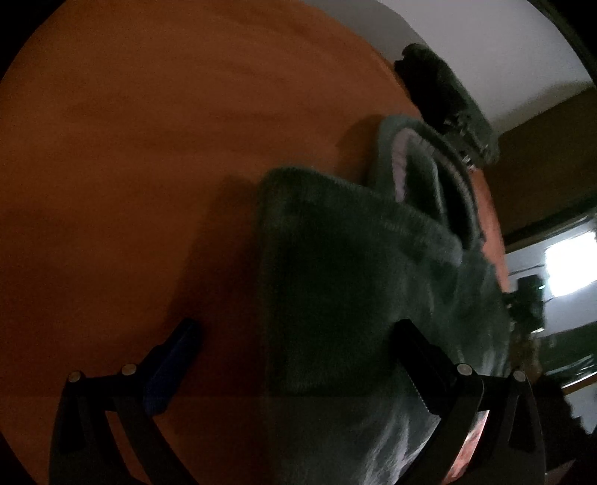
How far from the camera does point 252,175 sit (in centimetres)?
12.5

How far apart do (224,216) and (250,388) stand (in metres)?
0.088

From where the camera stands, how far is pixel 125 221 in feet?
0.283

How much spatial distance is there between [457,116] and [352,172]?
1.327 ft

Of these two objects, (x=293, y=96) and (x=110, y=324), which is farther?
(x=293, y=96)

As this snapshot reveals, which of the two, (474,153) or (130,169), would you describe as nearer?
(130,169)

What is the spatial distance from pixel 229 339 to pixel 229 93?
162 mm

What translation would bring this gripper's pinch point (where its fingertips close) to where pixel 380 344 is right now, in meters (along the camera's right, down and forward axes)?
(0.041, 0.011, -0.031)

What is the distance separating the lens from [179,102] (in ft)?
0.371

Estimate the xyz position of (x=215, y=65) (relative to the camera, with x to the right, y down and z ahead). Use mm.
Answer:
(-68, -154, 135)

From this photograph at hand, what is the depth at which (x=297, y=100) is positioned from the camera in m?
0.167

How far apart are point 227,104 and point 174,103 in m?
0.038

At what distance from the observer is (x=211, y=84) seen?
0.129 m

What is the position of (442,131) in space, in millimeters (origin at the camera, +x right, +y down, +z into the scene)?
(315, -257, 372)

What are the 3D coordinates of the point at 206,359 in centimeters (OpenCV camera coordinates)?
(-4.2, 5.1, 9.2)

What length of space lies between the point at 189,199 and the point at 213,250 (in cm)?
2.9

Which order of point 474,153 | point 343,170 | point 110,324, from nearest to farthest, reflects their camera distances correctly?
point 110,324 < point 343,170 < point 474,153

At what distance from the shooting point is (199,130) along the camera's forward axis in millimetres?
116

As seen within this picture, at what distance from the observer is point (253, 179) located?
0.125m

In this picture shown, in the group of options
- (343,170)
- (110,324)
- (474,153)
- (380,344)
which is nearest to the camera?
(110,324)

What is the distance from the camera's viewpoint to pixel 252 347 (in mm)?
102

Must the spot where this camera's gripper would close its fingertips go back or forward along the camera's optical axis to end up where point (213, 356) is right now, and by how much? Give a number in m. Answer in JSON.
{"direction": "back", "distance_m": 0.037}

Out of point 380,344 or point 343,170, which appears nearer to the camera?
point 380,344

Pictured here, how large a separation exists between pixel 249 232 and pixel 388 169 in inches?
4.70

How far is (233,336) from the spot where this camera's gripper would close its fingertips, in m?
0.043

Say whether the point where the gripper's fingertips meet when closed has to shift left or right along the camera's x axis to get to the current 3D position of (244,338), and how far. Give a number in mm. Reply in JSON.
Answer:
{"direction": "left", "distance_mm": 24}

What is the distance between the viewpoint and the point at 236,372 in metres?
0.096
